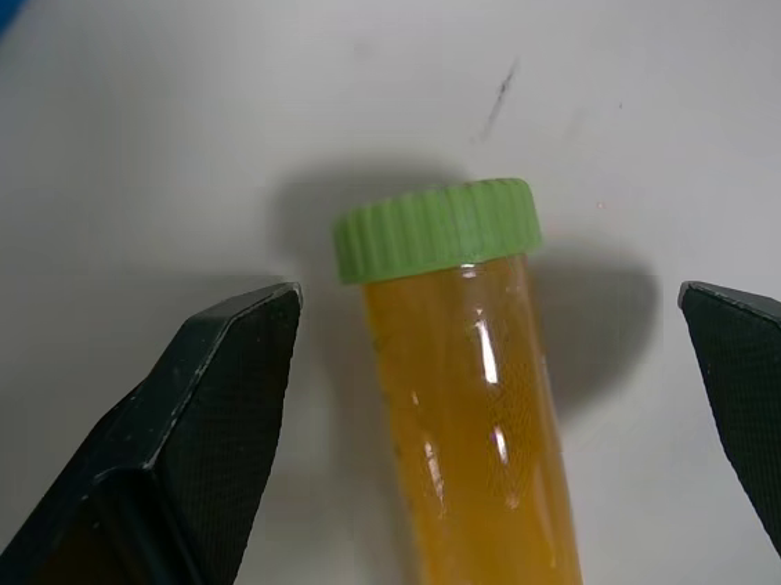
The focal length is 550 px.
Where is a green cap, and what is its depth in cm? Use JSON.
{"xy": [434, 228], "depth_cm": 8.3}
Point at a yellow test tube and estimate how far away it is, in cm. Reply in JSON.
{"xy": [463, 390], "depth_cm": 9.0}
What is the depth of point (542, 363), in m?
0.097
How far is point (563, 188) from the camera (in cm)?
11.1
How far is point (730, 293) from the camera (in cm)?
8.9
